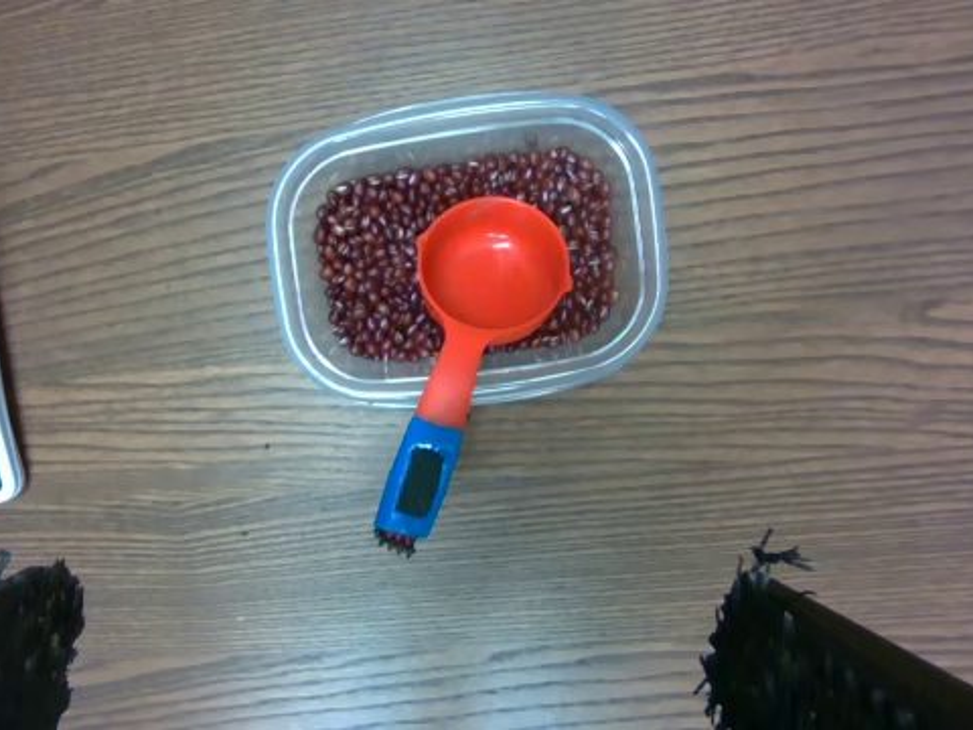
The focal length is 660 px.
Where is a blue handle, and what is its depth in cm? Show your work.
Location: (432, 443)
Edges: (400, 533), (437, 426)
Size in pixels = sqrt((437 - 400)^2 + (533 - 426)^2) = 113 px
Actual size ≈ 4.4 cm
Distance = focal length * actual size / size in pixels = 660 * 4.4 / 113 = 25.7 cm
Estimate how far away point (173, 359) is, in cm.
36.0
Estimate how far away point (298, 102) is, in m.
0.342
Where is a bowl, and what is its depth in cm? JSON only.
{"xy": [455, 130], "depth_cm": 26.7}
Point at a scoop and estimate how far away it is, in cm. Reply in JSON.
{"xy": [489, 246], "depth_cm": 28.8}
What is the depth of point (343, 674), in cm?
36.2
